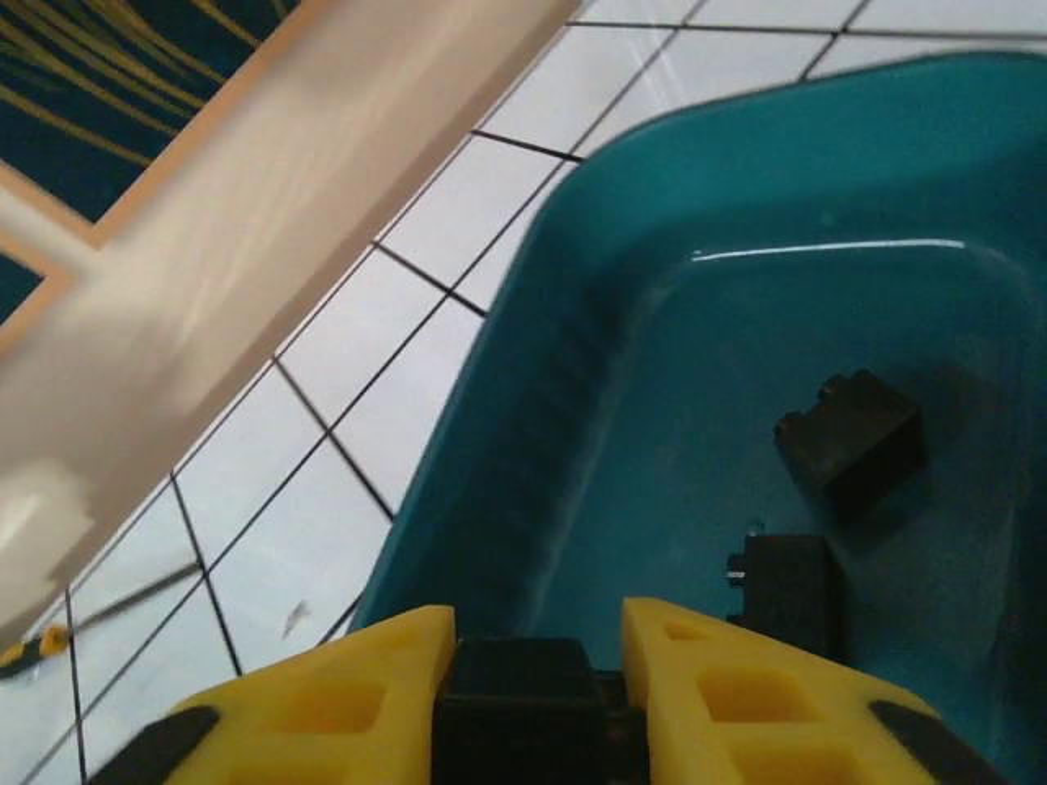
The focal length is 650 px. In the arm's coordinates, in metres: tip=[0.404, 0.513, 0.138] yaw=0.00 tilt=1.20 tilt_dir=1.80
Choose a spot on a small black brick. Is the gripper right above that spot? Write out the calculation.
Small black brick: pixel (516, 702)
Spot straight below the gripper: (748, 758)
Gap right in the image: about 0.010 m (measured parallel to the ground, though from here the point appears left of the landing spot)
Gap up in the image: about -0.015 m (measured parallel to the ground, though from here the point appears above the landing spot)
Image right, in the arm's axes = (cos(yaw), sin(yaw)) = (cos(0.00), sin(0.00)) = (1.000, 0.000)
Image up, in the arm's axes = (-sin(yaw), cos(yaw)) = (0.000, 1.000)
Move = gap right * image right + gap up * image up = 0.010 * (1.000, 0.000) + (-0.015) * (0.000, 1.000) = (0.010, -0.015) m
New position = tip + move = (0.404, 0.513) + (0.010, -0.015) = (0.414, 0.498) m
Distance to move = sqrt(0.010^2 + (-0.015)^2) = 0.018 m
Lined up (within 0.02 m)? 0.018 < 0.02, so yes
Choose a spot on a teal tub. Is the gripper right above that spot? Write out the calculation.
Teal tub: pixel (540, 376)
Spot straight below the gripper: (748, 758)
Gap right in the image: about -0.038 m
Gap up in the image: about 0.120 m
Image right, in the arm's axes = (cos(yaw), sin(yaw)) = (cos(0.00), sin(0.00)) = (1.000, 0.000)
Image up, in the arm's axes = (-sin(yaw), cos(yaw)) = (0.000, 1.000)
Move = gap right * image right + gap up * image up = -0.038 * (1.000, 0.000) + 0.120 * (0.000, 1.000) = (-0.038, 0.120) m
New position = tip + move = (0.404, 0.513) + (-0.038, 0.120) = (0.366, 0.633) m
Distance to move = sqrt((-0.038)^2 + 0.120^2) = 0.126 m
Lined up (within 0.02 m)? 0.126 >= 0.02, so no
